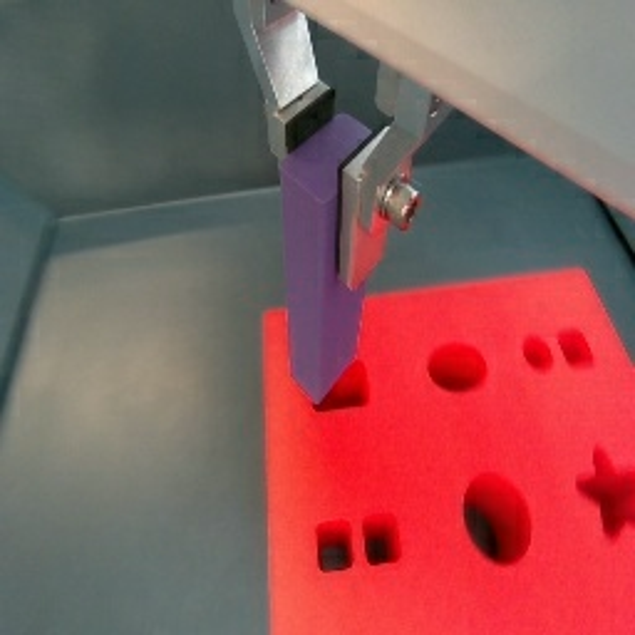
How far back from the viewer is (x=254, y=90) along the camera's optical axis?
34.0 cm

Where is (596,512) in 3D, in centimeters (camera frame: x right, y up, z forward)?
(15.1, -7.7, 20.3)

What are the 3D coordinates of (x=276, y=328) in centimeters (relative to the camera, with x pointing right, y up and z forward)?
(-2.3, -0.6, 26.2)

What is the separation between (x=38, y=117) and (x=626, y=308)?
513mm

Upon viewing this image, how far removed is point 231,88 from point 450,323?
0.236 metres

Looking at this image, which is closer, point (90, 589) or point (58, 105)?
point (90, 589)

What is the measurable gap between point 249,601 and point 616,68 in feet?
0.828

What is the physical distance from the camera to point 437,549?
0.198 metres

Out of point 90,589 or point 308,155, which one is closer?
point 308,155

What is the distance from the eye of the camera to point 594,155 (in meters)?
0.061

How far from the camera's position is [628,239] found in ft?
1.109

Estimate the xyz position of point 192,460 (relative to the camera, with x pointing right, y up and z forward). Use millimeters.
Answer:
(-84, -76, 275)

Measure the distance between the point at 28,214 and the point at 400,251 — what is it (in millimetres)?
355

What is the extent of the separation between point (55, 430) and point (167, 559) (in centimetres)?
12.0

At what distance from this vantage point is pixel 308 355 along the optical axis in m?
0.179

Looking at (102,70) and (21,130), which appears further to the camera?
(21,130)

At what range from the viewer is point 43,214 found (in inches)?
14.94

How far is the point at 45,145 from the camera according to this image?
34.8 cm

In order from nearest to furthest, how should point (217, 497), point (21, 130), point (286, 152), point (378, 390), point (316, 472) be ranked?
point (286, 152) < point (316, 472) < point (378, 390) < point (217, 497) < point (21, 130)

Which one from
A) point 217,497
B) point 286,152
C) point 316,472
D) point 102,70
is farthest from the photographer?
point 102,70

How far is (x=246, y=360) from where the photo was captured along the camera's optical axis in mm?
308

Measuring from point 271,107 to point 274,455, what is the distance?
148 mm

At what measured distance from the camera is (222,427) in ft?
0.934
